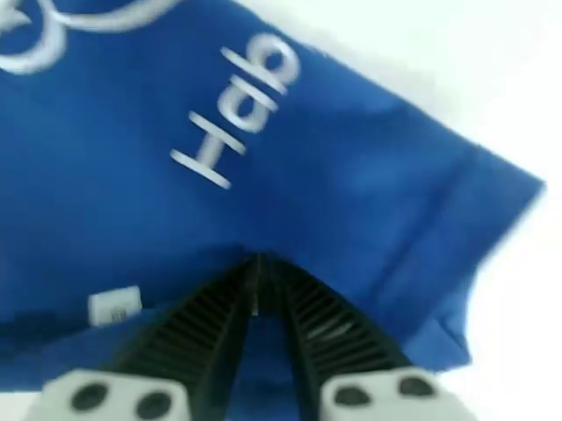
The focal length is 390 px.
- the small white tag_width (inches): 0.4
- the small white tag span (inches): 0.7
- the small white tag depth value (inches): 5.5
